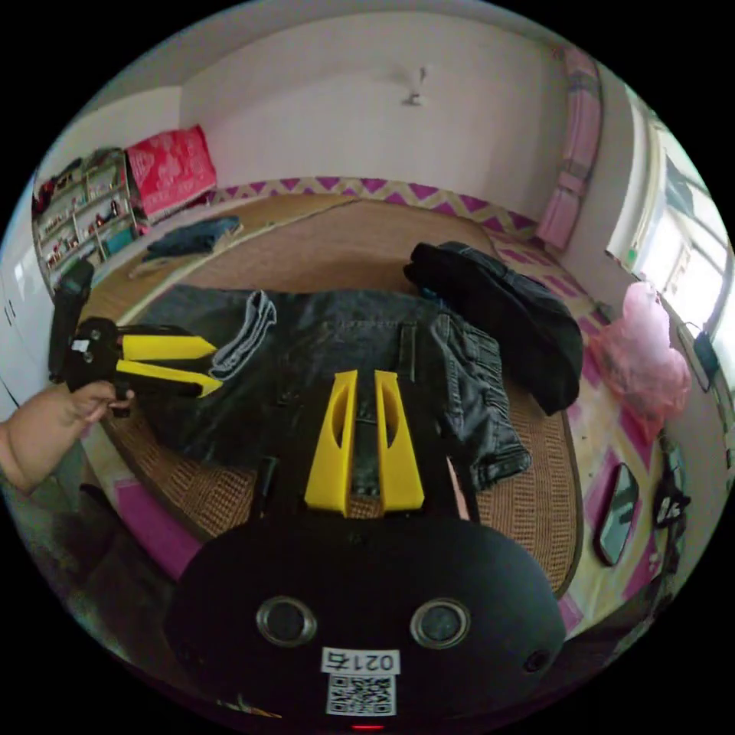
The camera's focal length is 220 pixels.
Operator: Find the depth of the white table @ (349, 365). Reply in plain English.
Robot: I can't spot any white table.
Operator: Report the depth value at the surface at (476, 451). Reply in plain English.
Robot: The camera is 20.3 cm from the surface at (476, 451).
